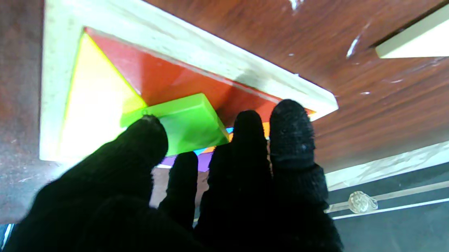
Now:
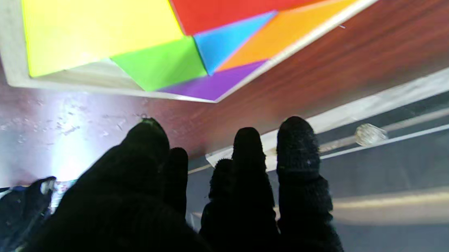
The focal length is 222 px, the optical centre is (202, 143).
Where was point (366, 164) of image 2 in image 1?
[359, 233]
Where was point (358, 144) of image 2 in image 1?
[351, 211]
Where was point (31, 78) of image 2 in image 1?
[56, 154]
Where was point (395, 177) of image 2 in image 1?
[388, 249]
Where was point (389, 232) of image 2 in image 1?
out of view
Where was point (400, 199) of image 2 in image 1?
out of view
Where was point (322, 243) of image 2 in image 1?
on the gripper
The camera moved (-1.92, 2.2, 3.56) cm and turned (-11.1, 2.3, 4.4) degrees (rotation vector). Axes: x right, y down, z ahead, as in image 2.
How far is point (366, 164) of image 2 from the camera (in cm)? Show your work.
Same point in image 1: (359, 233)
Lens distortion: small
With the camera's turn undone = (359, 233) rotated by (11.1, -2.3, -4.4) degrees = (343, 174)
Shift in x = 343 - 366 = -23 px
Pixels from centre = 343 - 202 = 141 px
Depth = (focal length × move right - pixels from centre × move ahead) / shift = (222 × (-1.92) - 141 × 3.56) / (-23) = (-426.24 - 501.96) / (-23) = -928.2 / (-23) = 40.4 cm
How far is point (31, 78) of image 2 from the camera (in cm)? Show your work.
Same point in image 1: (56, 154)
Lens distortion: small
With the camera's turn undone = (56, 154) rotated by (11.1, -2.3, -4.4) degrees = (42, 122)
Shift in y = 122 - 78 = 44 px
Pixels from centre = 122 - 143 = -21 px
Depth = (focal length × move down - pixels from centre × move ahead) / shift = (222 × 2.2 - (-21) × 3.56) / 44 = (488.4 - (-74.76)) / 44 = 563.16 / 44 = 12.8 cm
